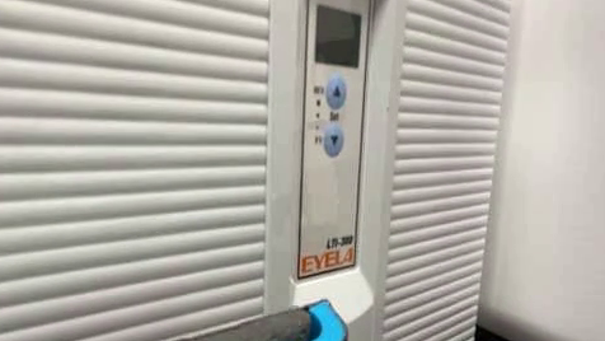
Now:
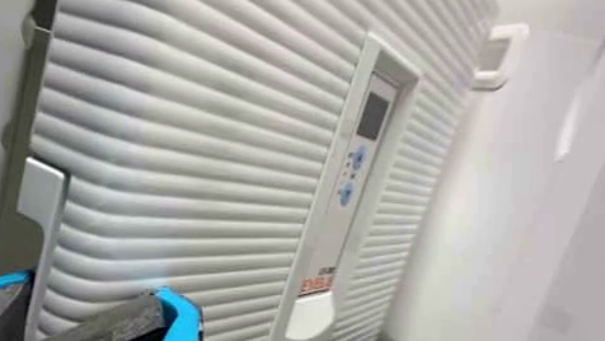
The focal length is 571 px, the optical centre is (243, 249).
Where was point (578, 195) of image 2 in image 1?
out of view
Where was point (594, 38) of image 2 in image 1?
out of view
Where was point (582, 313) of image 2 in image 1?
out of view
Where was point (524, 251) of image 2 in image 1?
out of view
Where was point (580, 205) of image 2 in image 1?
out of view
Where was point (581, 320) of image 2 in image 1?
out of view
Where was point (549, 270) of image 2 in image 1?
out of view
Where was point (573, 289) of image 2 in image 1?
out of view
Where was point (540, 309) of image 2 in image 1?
out of view
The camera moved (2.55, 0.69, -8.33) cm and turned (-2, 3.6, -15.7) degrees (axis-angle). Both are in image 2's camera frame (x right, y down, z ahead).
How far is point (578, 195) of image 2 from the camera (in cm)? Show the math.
Same point in image 1: out of view, so can't triangulate
Estimated depth ≈ 33.4 cm
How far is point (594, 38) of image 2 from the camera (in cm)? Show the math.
Same point in image 1: out of view, so can't triangulate
Estimated depth ≈ 33.1 cm
